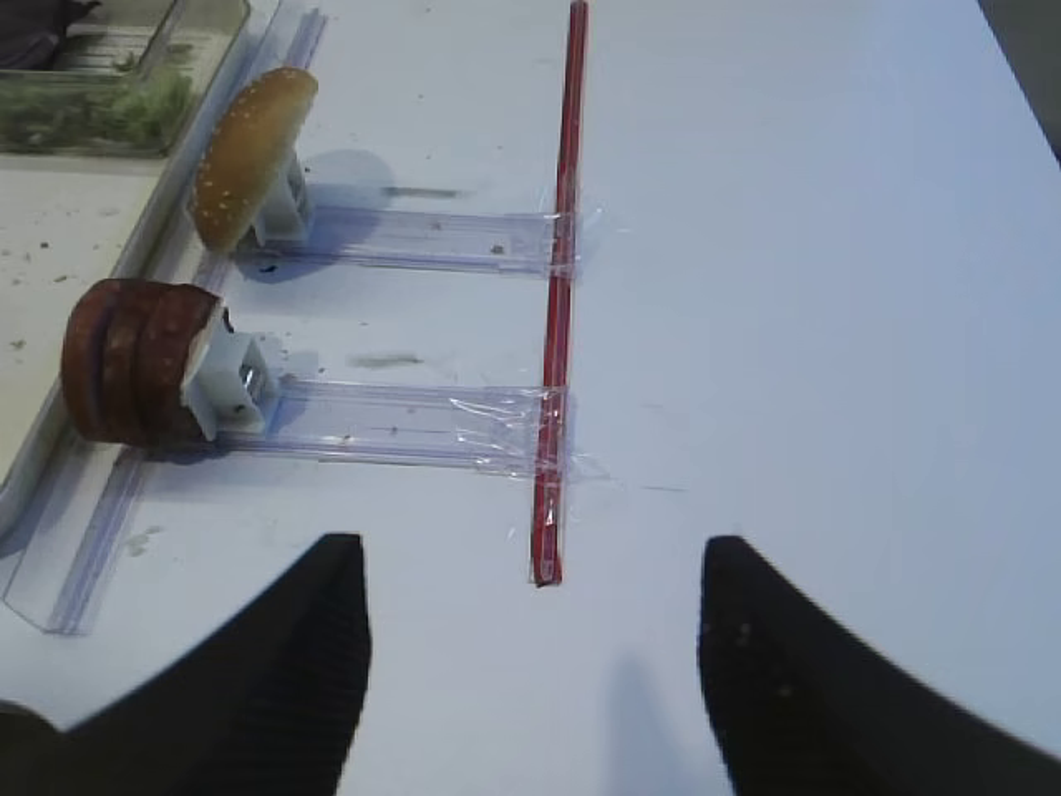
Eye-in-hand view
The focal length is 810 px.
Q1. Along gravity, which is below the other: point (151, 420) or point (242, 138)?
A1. point (151, 420)

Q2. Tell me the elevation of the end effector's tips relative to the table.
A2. 6.8 inches

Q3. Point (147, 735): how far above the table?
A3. 8.4 inches

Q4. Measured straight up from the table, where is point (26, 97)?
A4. 1.4 inches

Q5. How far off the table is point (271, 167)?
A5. 2.8 inches

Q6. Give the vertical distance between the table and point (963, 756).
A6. 8.5 inches

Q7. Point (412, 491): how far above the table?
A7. 0.0 inches

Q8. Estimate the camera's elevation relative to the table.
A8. 11.3 inches

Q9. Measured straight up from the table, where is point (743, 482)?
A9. 0.0 inches

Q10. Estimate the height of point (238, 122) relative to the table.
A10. 3.1 inches

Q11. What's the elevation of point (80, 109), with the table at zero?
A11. 1.2 inches

